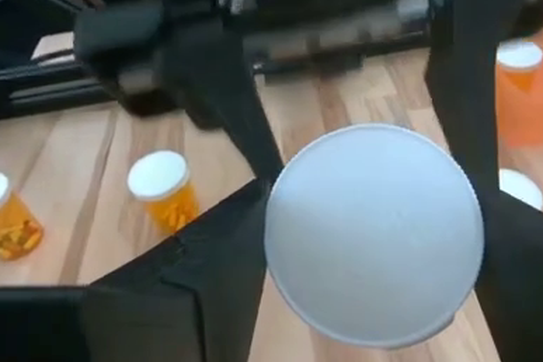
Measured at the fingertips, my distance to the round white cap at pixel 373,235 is 0.7 inches.
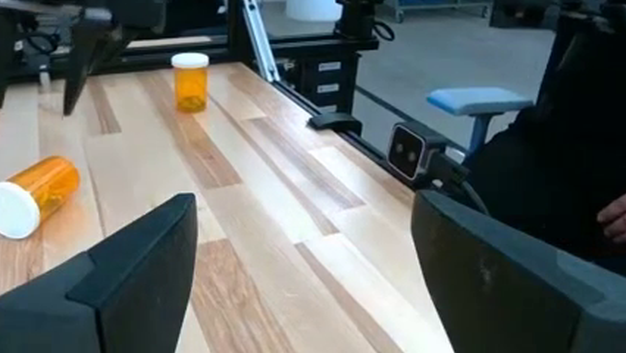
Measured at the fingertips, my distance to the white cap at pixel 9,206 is 12.8 inches.
